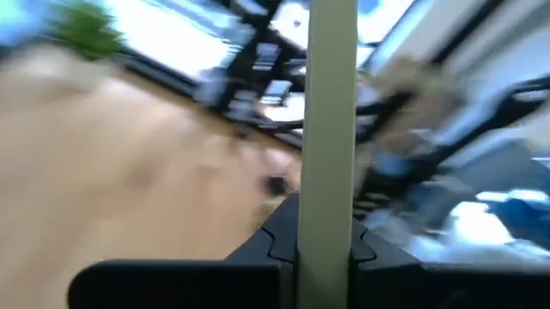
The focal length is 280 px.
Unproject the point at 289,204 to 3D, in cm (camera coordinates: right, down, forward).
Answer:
(0.4, 1.6, 9.3)

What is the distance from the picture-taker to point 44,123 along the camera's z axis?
41.9 centimetres

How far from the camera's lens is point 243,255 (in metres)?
0.06

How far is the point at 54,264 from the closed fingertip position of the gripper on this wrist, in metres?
0.34

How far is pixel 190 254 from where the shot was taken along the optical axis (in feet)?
1.31

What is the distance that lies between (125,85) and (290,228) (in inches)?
24.66

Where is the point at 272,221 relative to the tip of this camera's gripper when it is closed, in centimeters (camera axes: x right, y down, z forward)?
(-1.1, -0.1, -3.1)

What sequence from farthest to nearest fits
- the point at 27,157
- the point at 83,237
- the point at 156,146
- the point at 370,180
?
1. the point at 370,180
2. the point at 156,146
3. the point at 27,157
4. the point at 83,237

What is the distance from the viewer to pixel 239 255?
6.0 cm

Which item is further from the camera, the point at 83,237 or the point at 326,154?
the point at 83,237

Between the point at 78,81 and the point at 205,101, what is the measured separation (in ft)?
0.84

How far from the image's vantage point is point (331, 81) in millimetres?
70

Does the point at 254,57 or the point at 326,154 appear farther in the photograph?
the point at 254,57

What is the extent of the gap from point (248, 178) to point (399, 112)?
1.347ft

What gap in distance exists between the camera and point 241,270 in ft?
0.11

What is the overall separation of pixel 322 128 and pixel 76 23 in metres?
0.53

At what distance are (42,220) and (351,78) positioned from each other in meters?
0.41

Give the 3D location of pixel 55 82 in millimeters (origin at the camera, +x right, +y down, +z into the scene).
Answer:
(-392, -132, 486)

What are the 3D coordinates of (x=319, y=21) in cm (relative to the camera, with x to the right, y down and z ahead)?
(1.1, -3.6, 7.3)

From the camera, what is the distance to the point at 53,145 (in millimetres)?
403

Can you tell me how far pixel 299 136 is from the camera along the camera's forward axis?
776 mm

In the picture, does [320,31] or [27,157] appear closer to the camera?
[320,31]

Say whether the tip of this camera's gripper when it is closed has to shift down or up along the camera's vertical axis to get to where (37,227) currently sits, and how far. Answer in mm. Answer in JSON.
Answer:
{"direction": "down", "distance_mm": 63}

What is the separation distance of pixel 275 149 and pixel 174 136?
260mm

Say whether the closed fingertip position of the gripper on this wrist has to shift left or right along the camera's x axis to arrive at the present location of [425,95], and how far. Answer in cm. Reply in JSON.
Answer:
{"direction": "right", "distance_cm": 34.9}

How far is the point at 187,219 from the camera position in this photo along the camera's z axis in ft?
1.44

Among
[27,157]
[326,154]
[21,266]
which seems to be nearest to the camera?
[326,154]
